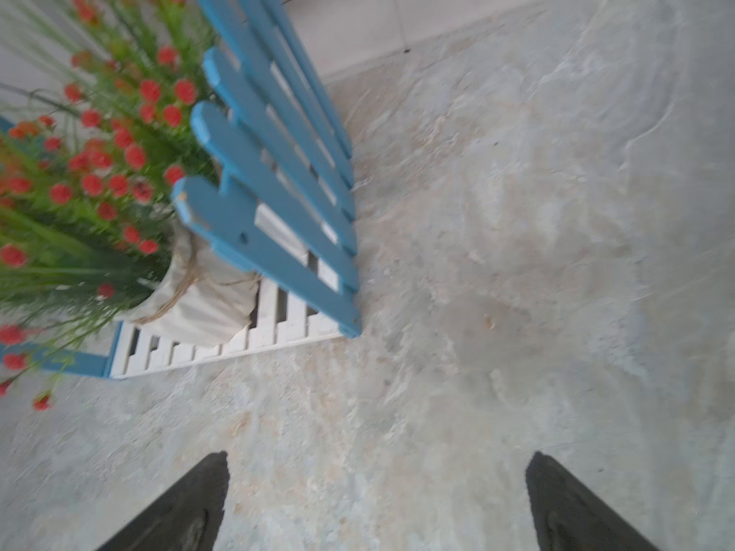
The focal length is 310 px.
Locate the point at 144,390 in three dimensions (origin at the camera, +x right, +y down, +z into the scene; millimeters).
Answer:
(-242, 117, 337)

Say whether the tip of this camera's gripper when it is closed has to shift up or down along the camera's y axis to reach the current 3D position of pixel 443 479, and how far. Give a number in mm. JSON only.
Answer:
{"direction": "down", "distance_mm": 73}

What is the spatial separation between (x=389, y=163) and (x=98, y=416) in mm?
414

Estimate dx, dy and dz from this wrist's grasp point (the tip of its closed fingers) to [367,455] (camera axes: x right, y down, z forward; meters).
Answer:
(-0.004, 0.070, 0.132)

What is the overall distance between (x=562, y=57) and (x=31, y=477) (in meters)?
0.70

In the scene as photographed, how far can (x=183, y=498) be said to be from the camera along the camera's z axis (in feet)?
0.24

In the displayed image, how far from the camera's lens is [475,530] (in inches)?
7.19

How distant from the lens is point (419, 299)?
255 millimetres

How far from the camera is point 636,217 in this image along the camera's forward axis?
8.44 inches

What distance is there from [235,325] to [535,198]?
27.8cm

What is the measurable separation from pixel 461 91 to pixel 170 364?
1.292ft

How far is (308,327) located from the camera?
0.27 metres

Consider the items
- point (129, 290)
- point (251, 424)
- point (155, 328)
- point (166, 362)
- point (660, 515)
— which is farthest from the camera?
point (166, 362)

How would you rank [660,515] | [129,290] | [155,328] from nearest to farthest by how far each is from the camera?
[660,515] < [129,290] < [155,328]

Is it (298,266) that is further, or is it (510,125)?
(510,125)

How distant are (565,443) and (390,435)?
4.49 inches

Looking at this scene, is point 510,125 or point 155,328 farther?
point 510,125

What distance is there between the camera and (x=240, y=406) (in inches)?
11.14

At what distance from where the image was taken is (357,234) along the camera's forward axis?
305 millimetres

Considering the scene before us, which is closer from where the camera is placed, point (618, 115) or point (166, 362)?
point (618, 115)

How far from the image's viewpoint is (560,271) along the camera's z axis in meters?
0.22

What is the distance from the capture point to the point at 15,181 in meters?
0.16

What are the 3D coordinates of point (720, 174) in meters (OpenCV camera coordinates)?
(0.239, -0.064, 0.205)

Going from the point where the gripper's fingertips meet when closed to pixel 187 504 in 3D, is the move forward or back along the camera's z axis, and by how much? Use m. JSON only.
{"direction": "back", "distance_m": 0.020}

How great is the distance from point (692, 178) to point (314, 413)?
0.32 m

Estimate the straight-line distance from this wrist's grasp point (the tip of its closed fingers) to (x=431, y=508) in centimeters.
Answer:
14.2

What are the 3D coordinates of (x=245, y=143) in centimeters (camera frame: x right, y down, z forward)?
(-6.2, -6.3, 16.4)
